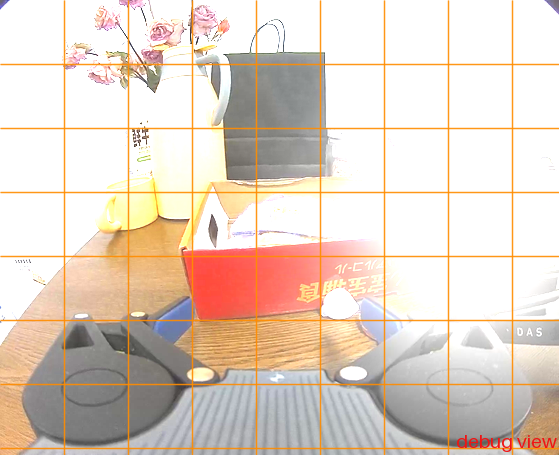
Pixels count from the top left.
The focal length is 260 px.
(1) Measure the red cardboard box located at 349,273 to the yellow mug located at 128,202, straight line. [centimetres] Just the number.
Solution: 37.0
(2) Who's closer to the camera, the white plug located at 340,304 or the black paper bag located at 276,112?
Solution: white plug
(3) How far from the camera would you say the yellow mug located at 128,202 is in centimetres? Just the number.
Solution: 38.8
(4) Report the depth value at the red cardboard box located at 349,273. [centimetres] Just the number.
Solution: 21.1
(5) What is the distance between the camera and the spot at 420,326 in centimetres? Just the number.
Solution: 8.0
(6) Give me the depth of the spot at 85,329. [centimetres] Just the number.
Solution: 7.1
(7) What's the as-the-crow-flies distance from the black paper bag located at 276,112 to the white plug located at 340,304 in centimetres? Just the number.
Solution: 45.9
